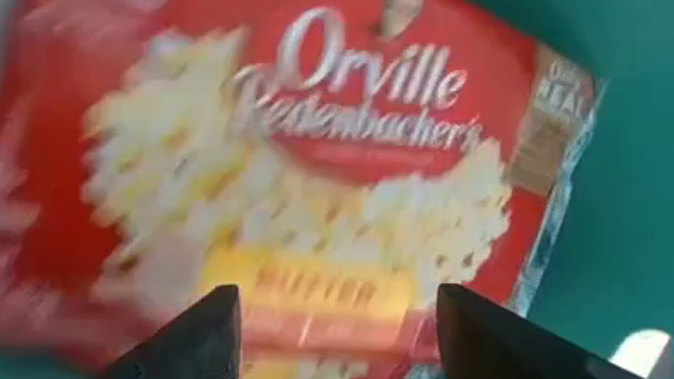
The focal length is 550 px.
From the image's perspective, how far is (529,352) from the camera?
0.08m

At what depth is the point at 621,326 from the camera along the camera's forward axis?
0.602 feet

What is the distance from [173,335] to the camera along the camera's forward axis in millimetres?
79

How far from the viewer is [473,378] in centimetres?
9.1

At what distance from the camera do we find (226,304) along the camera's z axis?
93mm
